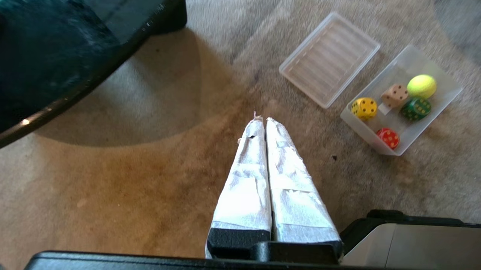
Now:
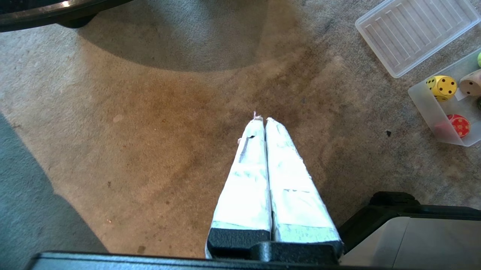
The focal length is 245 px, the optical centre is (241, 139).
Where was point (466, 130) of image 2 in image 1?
[396, 140]
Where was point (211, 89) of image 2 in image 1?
[165, 155]
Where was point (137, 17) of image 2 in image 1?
[86, 106]
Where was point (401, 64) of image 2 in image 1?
[327, 95]
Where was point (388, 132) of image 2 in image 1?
[334, 157]
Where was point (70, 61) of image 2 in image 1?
[29, 159]
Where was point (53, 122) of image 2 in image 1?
[17, 221]
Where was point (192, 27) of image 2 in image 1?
[138, 104]
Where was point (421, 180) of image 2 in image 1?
[376, 194]
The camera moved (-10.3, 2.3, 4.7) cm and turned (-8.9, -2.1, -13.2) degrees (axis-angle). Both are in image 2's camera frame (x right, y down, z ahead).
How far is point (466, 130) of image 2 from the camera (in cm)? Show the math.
In image 1: (396, 140)
Lens distortion: small
Without the rotation = (396, 140) rotated by (8.9, 2.1, 13.2) degrees = (409, 139)
Disparity in x = 409 - 466 = -57 px
Pixels from centre = 409 - 241 = 168 px
Depth = (focal length * move right - pixels from centre * move ahead) / disparity = (245 * (-10.3) - 168 * 4.7) / (-57) = (-2523.5 - 789.6) / (-57) = -3313.1 / (-57) = 58.1 cm
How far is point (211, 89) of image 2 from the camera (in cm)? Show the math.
In image 1: (165, 155)
Lens distortion: small
Without the rotation = (165, 155) rotated by (8.9, 2.1, 13.2) degrees = (177, 100)
Disparity in x = 177 - 211 = -34 px
Pixels from centre = 177 - 241 = -64 px
Depth = (focal length * move right - pixels from centre * move ahead) / disparity = (245 * (-10.3) - (-64) * 4.7) / (-34) = (-2523.5 - (-300.8)) / (-34) = -2222.7 / (-34) = 65.4 cm
